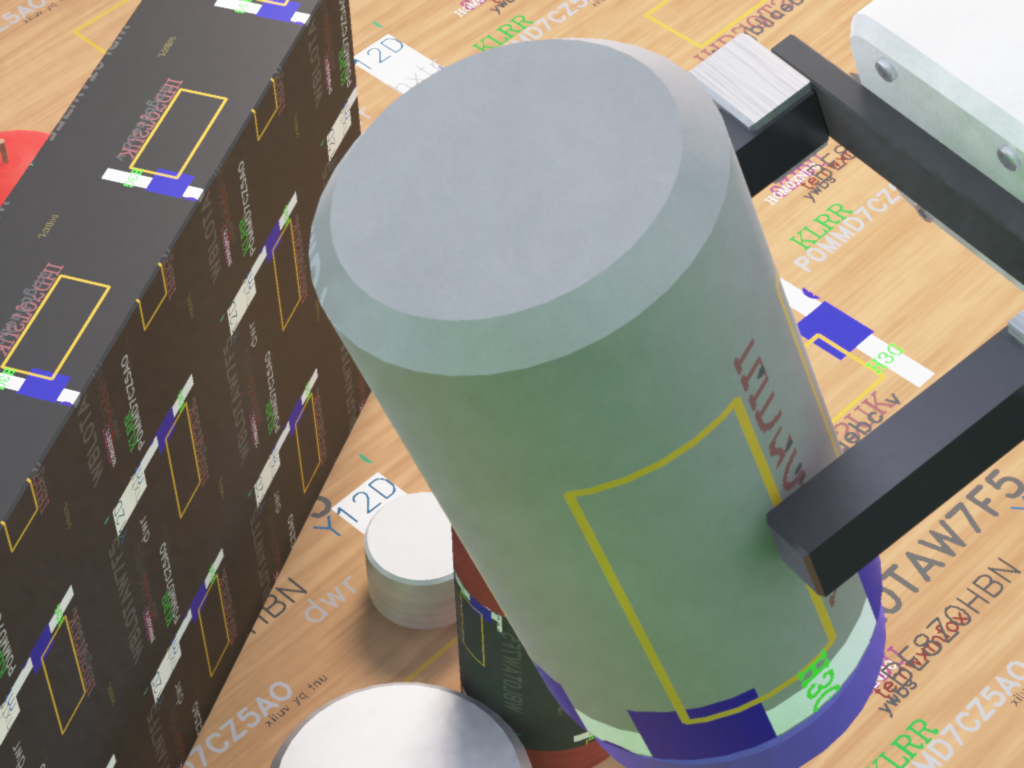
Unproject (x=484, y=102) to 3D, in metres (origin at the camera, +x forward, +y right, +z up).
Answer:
(0.395, -0.004, 0.046)

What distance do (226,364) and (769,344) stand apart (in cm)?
38.0

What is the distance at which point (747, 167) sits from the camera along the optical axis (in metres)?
0.47

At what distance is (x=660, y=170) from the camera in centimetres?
37.3

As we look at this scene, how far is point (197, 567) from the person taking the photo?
770 mm

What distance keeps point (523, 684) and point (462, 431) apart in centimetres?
38.6

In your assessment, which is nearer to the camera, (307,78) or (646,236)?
(646,236)

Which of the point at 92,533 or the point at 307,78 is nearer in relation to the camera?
the point at 92,533

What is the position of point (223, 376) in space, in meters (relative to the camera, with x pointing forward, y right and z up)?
(0.753, -0.090, 0.002)

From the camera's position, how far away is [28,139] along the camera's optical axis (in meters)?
0.91

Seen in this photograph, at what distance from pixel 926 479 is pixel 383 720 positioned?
15.20 inches

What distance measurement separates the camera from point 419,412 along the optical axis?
0.38 meters

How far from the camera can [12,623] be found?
2.103 feet

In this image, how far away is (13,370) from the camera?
657 mm

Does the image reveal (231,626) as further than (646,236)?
Yes

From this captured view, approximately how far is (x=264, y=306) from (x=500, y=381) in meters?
0.41

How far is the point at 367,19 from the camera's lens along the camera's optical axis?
1.06 m
